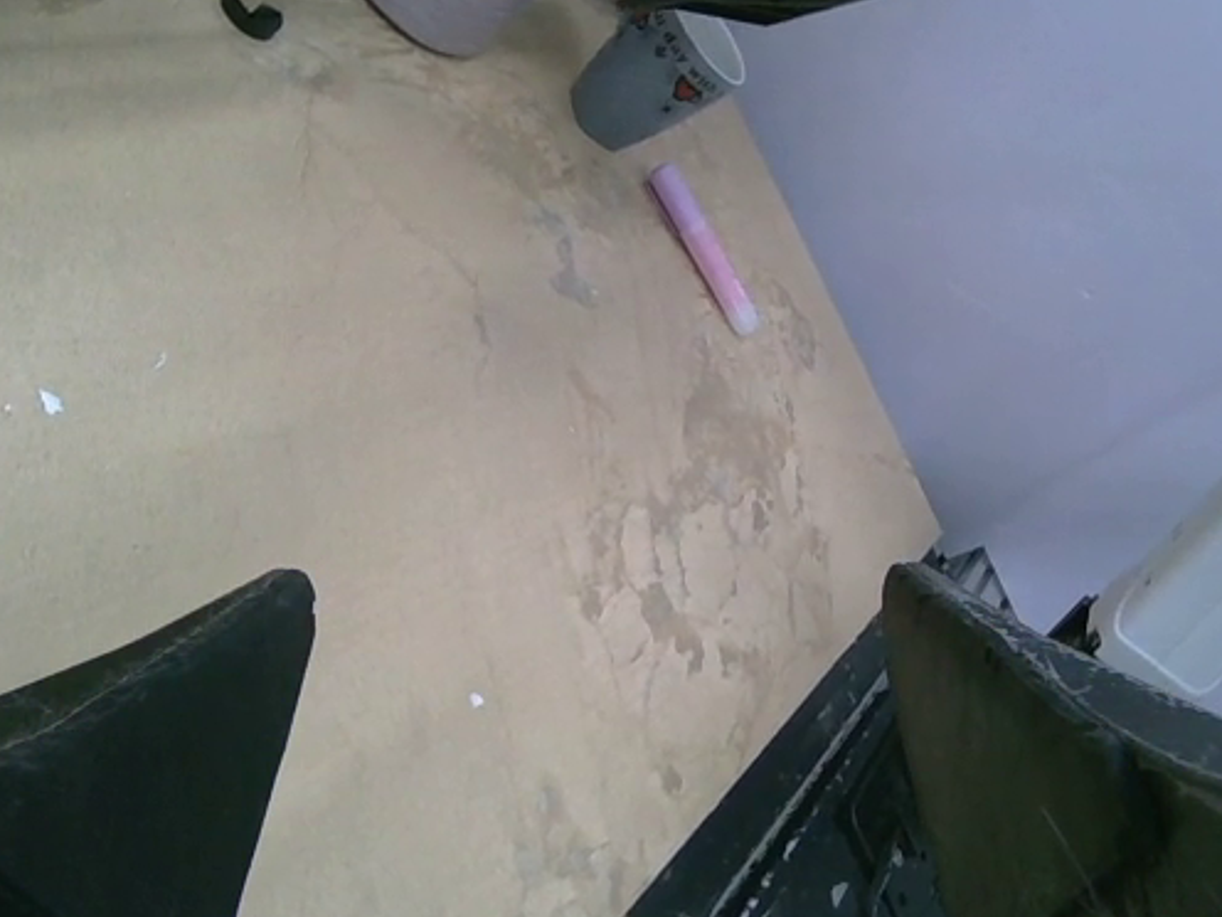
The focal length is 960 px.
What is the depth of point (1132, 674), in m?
0.467
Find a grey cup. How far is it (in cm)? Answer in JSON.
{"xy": [666, 65], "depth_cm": 52.2}
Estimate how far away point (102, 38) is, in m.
0.322
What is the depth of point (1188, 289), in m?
0.698
